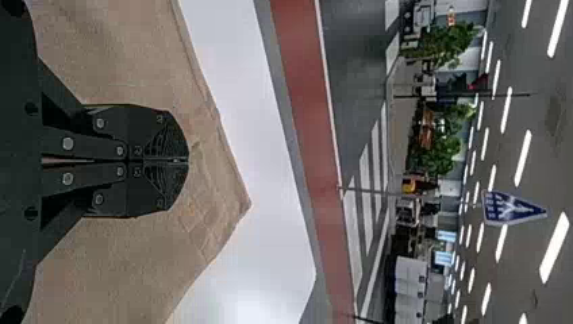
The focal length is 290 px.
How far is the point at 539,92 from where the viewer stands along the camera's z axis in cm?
515.7

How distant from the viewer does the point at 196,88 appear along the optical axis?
351 mm

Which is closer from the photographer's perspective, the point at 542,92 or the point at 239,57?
the point at 239,57

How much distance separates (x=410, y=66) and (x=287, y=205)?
950.4 cm

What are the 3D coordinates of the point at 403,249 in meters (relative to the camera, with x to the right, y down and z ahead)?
(3.320, 2.515, 8.292)

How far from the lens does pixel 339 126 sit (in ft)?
11.86

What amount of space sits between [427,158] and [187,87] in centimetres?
1110.9

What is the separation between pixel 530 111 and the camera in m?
5.55

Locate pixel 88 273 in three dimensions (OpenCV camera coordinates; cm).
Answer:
(-17.4, 9.9, 25.4)

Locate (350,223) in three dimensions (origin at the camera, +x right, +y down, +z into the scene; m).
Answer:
(0.965, 0.946, 4.414)

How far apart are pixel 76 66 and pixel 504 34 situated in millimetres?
10965

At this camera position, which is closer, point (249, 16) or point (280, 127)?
point (249, 16)

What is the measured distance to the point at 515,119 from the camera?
21.291ft

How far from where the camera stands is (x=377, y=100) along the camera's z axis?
18.529 feet

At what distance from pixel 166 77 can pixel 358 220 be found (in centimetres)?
486.6

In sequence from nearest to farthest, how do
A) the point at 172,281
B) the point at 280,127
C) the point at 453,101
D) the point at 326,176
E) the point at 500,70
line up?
the point at 172,281 < the point at 280,127 < the point at 326,176 < the point at 500,70 < the point at 453,101

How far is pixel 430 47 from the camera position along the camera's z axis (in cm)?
775.9

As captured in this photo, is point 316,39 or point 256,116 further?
point 316,39

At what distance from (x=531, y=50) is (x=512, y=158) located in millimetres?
2272

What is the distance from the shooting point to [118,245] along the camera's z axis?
0.910 feet

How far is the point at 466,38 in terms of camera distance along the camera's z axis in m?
7.82

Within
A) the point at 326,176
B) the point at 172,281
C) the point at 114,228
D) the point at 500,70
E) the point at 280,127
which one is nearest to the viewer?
the point at 114,228

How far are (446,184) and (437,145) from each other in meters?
3.47
